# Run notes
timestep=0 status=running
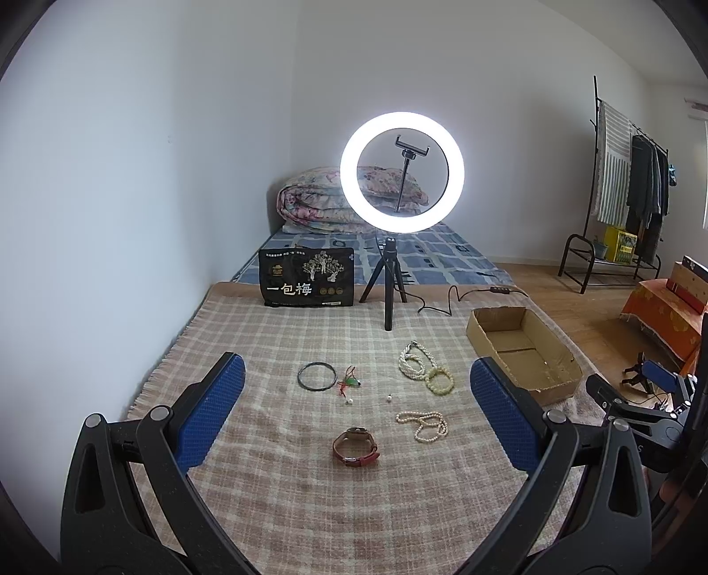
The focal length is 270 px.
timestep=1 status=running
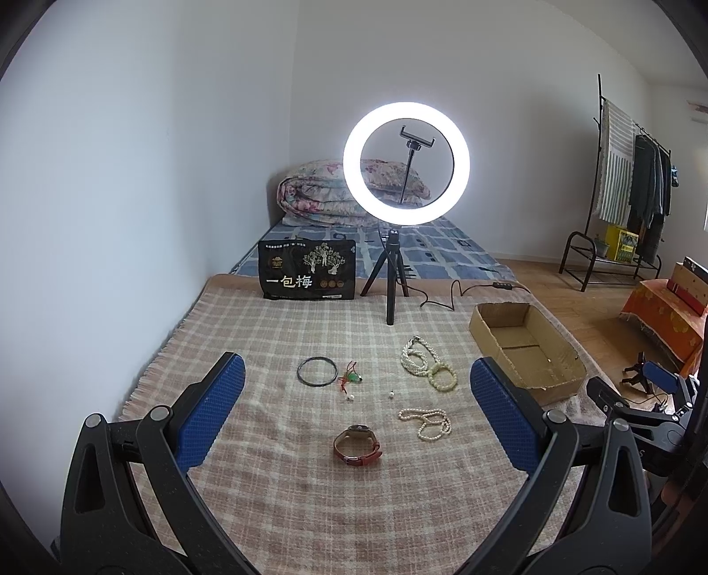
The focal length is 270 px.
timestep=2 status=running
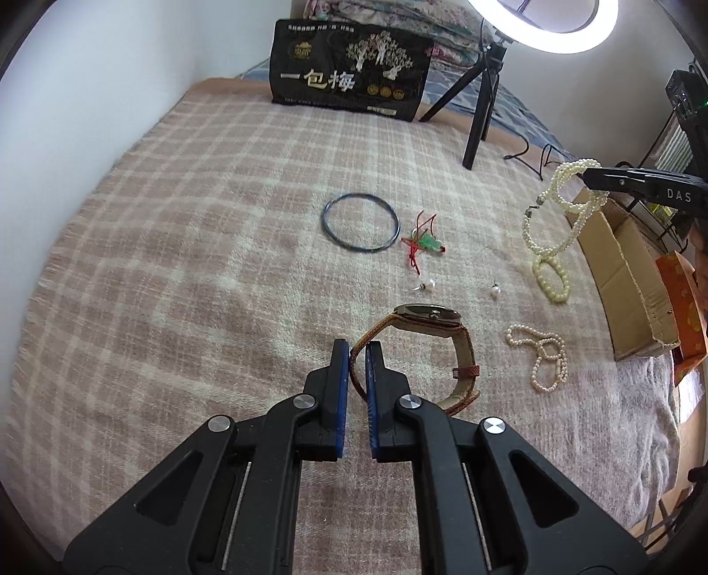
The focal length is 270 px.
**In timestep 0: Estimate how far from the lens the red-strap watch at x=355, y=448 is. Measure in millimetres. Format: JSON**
{"estimate_mm": 331}

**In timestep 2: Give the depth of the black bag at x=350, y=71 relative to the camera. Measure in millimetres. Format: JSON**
{"estimate_mm": 314}

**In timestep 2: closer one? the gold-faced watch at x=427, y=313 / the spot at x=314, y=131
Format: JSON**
{"estimate": "gold-faced watch at x=427, y=313"}

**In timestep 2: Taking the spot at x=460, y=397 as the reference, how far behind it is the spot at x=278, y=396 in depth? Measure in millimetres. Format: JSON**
{"estimate_mm": 25}

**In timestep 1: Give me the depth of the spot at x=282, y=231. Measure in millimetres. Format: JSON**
{"estimate_mm": 1235}

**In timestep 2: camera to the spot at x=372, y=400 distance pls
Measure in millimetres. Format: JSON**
{"estimate_mm": 78}

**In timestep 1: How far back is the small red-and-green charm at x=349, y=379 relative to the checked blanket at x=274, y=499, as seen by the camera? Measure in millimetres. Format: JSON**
{"estimate_mm": 201}

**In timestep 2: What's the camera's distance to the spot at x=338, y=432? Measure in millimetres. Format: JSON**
{"estimate_mm": 65}

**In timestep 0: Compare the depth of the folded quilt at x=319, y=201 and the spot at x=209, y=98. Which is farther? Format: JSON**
{"estimate": "folded quilt at x=319, y=201"}

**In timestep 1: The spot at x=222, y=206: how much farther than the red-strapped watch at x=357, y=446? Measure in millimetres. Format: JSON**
{"estimate_mm": 426}

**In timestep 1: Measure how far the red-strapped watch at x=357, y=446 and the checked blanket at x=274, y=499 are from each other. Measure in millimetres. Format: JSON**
{"estimate_mm": 136}

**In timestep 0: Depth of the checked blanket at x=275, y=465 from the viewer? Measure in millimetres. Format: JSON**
{"estimate_mm": 294}

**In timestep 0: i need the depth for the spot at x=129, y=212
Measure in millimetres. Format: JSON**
{"estimate_mm": 354}

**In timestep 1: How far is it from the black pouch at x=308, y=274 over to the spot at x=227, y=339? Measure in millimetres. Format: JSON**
{"estimate_mm": 243}

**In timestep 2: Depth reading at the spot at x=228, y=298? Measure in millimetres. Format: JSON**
{"estimate_mm": 176}

